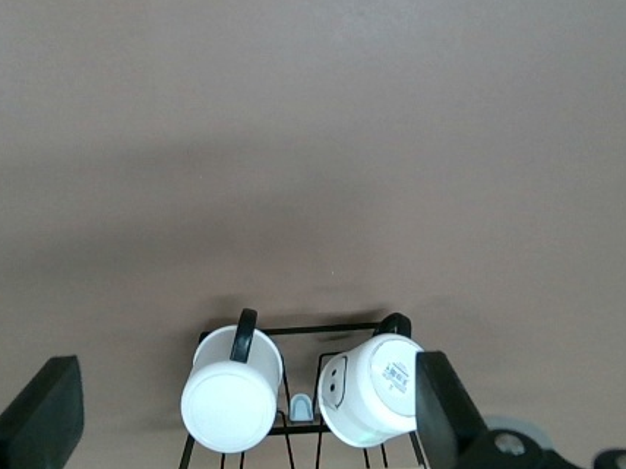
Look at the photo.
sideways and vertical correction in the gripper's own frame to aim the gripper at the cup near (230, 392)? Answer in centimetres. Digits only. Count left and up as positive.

(3.5, -17.6)

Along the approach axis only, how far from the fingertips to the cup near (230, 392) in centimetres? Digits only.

29.7

